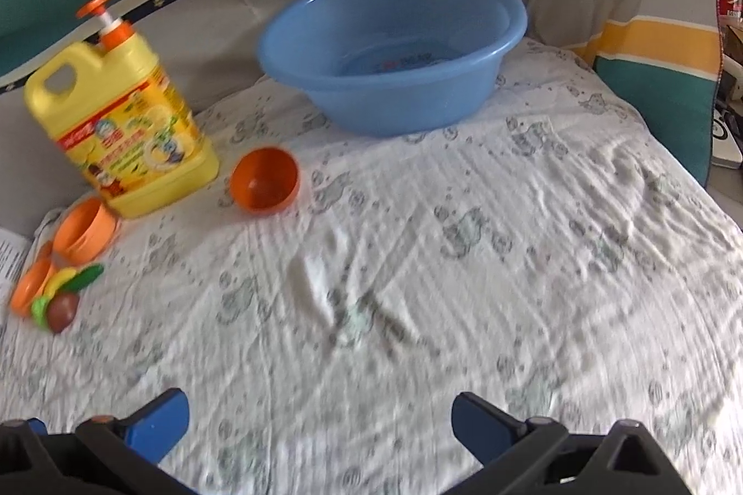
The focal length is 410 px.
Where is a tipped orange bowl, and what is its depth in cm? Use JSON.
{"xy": [265, 181], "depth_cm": 37.8}
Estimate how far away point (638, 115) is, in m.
0.297
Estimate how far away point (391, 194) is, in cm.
33.5
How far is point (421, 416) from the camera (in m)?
0.231
